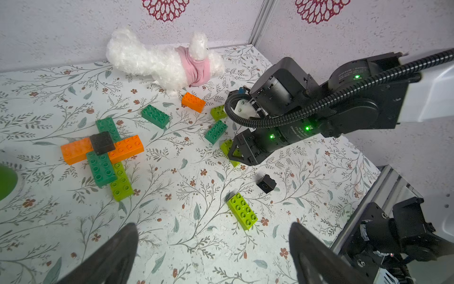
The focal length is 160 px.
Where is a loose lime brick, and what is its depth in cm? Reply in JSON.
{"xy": [241, 211], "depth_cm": 33.5}
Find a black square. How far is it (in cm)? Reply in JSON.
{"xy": [266, 184], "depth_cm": 37.7}
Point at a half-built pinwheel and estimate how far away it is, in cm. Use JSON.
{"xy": [102, 152], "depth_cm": 30.3}
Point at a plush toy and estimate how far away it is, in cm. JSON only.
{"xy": [162, 64], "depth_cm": 39.2}
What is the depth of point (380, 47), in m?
0.494
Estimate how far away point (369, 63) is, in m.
0.200
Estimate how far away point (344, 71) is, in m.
0.210
